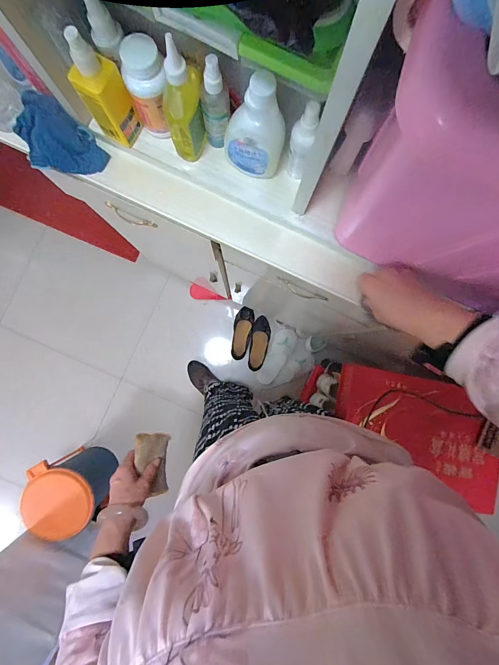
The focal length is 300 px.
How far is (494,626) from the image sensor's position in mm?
137

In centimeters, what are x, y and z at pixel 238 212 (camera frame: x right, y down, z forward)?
(-1.7, -19.4, 48.4)

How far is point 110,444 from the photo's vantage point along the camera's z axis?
1.37m

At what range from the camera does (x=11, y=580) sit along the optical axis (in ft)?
2.94

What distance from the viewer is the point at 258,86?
32.7 cm

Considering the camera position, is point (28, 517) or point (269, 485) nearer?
point (269, 485)

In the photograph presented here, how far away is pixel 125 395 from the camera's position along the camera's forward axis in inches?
54.76

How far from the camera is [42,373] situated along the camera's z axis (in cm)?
167.2

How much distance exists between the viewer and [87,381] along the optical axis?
1.86 meters

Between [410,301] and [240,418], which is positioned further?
[240,418]

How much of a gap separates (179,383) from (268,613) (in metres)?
1.28

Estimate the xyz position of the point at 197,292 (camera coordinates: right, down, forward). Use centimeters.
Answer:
(-23.3, -18.0, 134.7)

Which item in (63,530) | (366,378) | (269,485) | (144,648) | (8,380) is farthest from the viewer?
(8,380)

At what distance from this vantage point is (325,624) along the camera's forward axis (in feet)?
0.52

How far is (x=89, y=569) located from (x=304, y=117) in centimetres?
64.1

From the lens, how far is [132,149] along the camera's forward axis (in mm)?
475

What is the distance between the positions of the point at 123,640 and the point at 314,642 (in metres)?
0.13

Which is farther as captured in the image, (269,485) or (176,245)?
(176,245)

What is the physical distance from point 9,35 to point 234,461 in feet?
1.82

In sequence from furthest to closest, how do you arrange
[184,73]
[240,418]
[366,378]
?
[366,378] > [240,418] > [184,73]

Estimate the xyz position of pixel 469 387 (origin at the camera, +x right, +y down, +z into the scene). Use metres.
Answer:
(0.242, 0.061, 0.330)

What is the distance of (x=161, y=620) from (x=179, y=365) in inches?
48.86

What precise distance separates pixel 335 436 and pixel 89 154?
55.7cm
